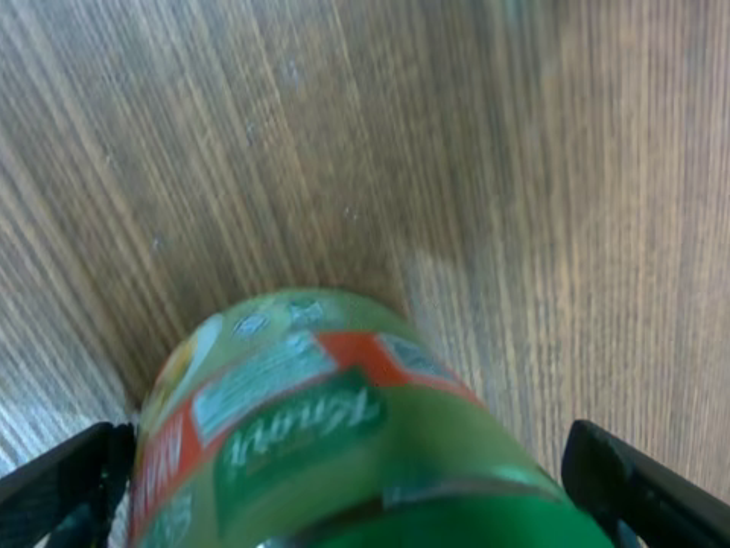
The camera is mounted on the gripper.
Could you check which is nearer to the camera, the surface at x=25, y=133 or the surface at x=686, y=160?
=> the surface at x=25, y=133
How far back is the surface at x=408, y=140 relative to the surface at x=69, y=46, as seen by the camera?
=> around 1.1 inches
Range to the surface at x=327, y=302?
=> around 4.1 inches
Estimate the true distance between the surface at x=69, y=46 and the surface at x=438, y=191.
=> around 3.0 inches
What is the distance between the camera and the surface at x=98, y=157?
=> around 3.4 inches
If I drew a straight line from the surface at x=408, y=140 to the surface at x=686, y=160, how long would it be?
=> around 3.4 inches
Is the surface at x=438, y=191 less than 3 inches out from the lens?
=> nope
